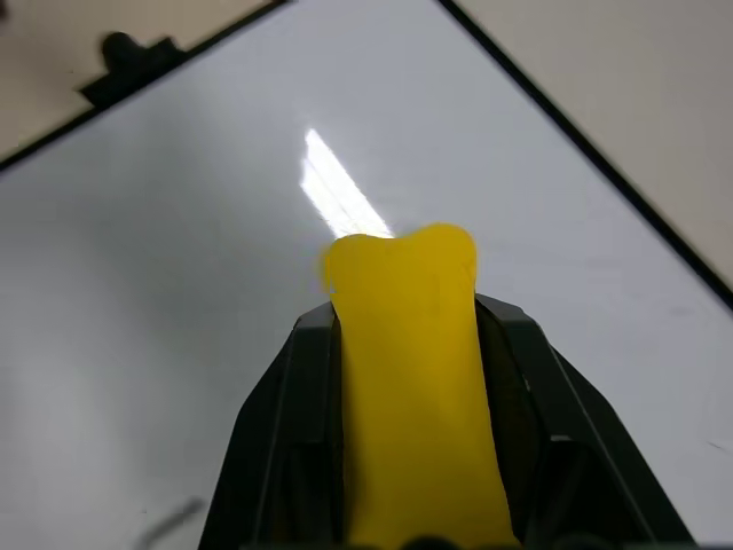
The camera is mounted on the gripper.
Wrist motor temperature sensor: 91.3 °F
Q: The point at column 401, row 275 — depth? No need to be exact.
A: 91 mm
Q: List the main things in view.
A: Gripper, yellow object, framed white board
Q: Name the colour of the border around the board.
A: Black
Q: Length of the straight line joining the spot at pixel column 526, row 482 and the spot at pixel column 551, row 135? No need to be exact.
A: 101 mm
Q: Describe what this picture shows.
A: A dark gripper with a yellow piece between its jaws is in front of a glossy white board with a black border.
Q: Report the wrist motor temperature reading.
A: The wrist motor temperature is 91.3 °F.
